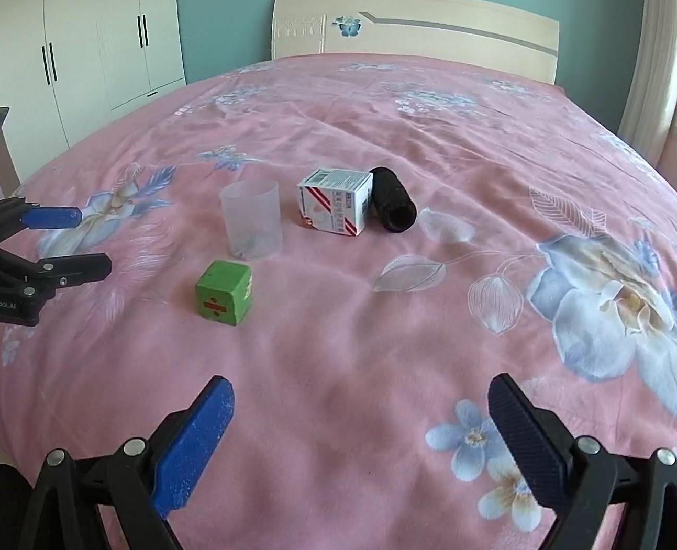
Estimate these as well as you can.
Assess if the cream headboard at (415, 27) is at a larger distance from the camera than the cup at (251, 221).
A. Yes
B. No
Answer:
A.
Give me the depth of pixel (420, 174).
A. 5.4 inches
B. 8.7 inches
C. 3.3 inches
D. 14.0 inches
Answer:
D.
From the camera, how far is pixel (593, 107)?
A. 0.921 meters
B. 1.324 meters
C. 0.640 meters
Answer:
B.
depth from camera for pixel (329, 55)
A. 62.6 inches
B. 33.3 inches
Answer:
A.
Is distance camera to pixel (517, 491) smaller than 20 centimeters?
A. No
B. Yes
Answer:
B.
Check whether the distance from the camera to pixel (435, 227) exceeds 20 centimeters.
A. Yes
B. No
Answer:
A.
